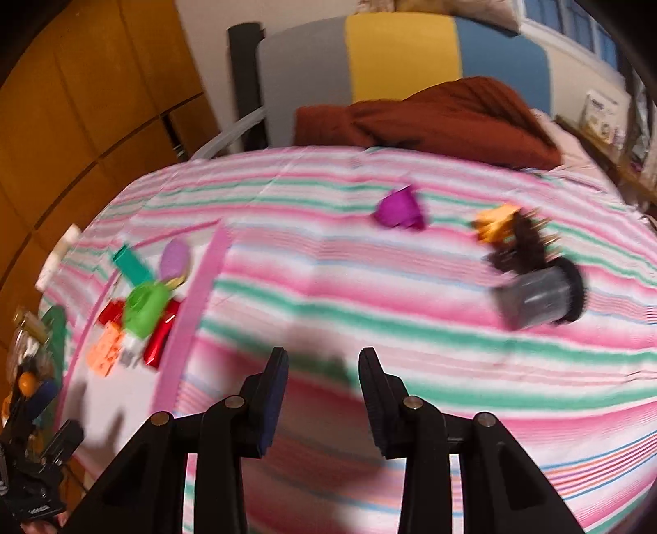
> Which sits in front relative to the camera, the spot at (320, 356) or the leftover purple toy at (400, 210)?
The spot at (320, 356)
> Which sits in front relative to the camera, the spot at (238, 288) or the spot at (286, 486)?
The spot at (286, 486)
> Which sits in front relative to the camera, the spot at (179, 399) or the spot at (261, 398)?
The spot at (261, 398)
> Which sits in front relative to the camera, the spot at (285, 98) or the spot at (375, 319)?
The spot at (375, 319)
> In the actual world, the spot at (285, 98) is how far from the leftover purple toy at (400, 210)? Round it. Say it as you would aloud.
Thirty-five inches
